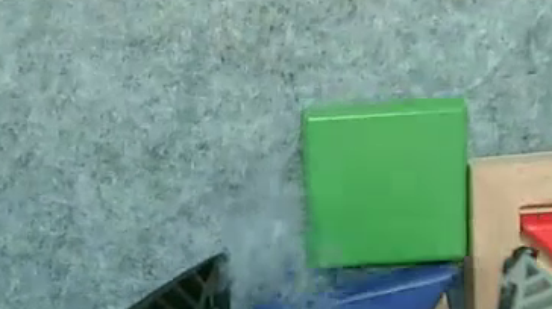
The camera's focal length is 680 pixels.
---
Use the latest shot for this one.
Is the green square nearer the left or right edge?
right

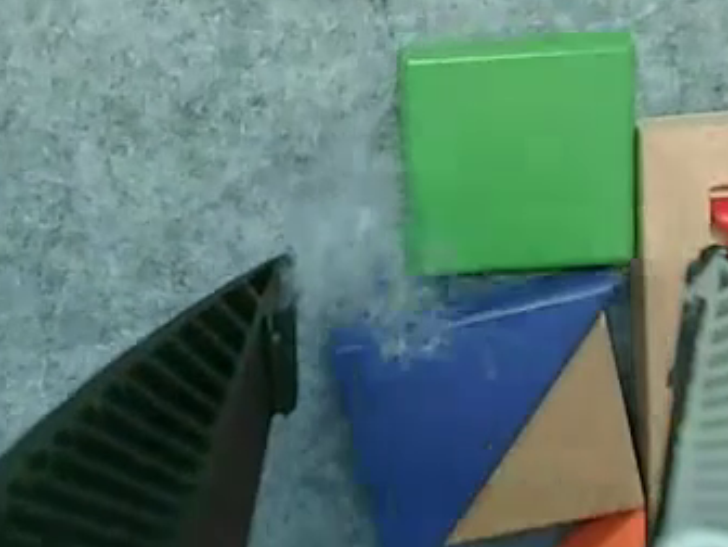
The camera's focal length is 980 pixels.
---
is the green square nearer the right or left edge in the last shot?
right

